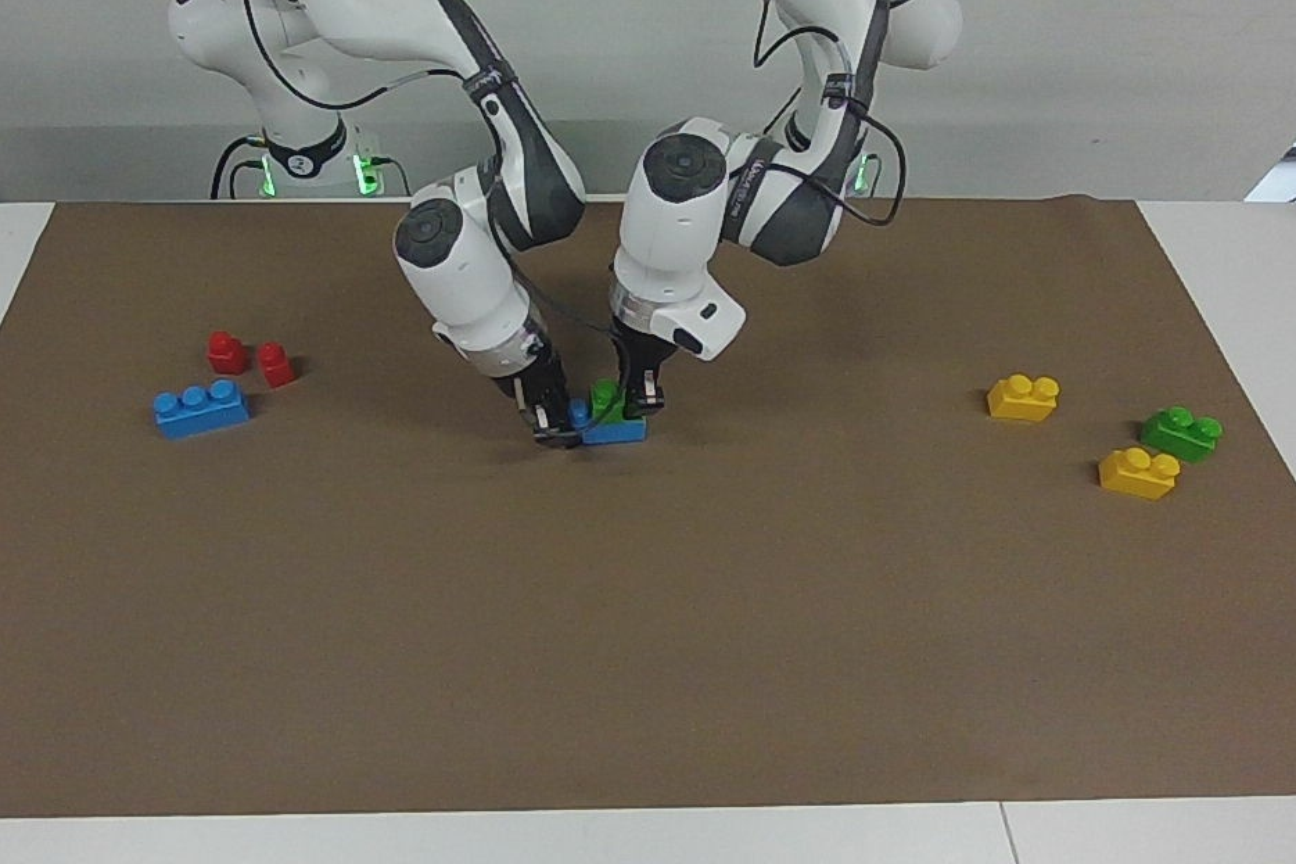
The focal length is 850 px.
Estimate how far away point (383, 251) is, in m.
1.178
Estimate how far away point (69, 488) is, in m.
0.962
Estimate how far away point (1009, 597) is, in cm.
90.3
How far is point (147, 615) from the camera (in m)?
0.880
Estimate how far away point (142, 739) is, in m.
0.810
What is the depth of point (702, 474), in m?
0.988
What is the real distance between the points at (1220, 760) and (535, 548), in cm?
69.8
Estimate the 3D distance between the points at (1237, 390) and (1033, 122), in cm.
109.7
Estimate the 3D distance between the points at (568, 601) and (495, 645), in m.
0.089
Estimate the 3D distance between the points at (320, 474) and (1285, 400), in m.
1.191
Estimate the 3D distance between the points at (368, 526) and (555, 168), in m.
0.442
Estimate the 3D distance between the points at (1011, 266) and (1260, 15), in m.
1.170
